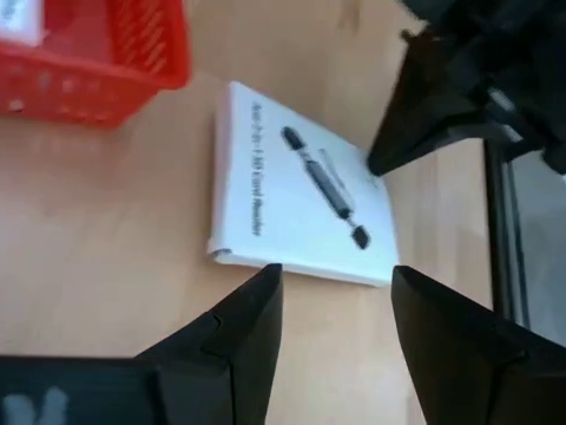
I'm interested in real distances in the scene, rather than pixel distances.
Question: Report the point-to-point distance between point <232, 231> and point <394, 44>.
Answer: 27 cm

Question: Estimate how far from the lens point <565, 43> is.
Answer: 15 cm

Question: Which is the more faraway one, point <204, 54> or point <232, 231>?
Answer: Point <204, 54>

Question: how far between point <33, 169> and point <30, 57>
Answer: 5 cm

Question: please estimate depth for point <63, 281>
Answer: 14 cm

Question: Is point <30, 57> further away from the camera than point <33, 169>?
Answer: No

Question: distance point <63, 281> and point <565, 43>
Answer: 22 cm

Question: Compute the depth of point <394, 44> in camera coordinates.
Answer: 34 cm

